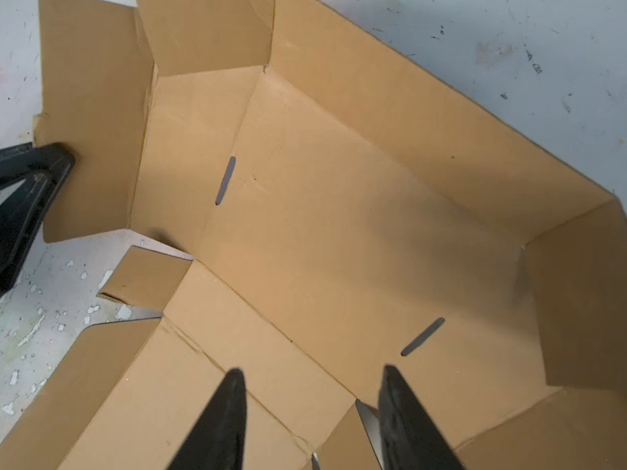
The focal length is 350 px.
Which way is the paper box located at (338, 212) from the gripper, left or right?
right
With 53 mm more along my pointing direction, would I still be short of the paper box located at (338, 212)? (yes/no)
yes
